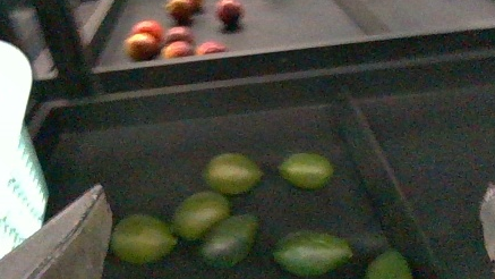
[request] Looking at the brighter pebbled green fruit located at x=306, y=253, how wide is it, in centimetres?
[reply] Approx. 5.2 centimetres.
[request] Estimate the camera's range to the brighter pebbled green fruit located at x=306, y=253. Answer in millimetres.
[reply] Approx. 565 millimetres.
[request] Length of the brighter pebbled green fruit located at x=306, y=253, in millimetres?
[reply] Approx. 100 millimetres.
